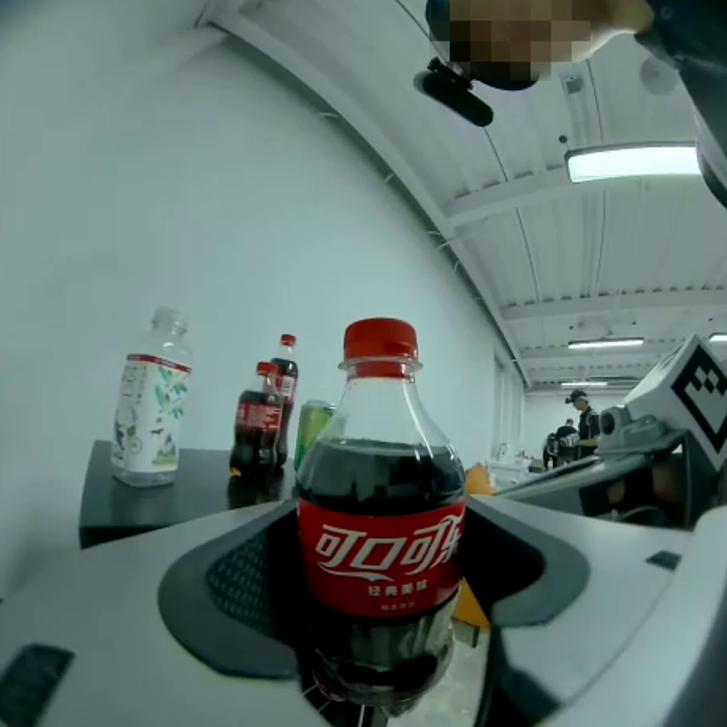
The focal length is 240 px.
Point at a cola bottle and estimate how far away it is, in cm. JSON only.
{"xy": [382, 479], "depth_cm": 7.7}
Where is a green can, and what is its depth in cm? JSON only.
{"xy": [315, 414], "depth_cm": 32.5}
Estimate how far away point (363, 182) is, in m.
1.169
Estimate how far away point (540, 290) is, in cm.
244.5
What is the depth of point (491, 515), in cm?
8.1
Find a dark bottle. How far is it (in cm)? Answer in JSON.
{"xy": [284, 360], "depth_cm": 41.3}
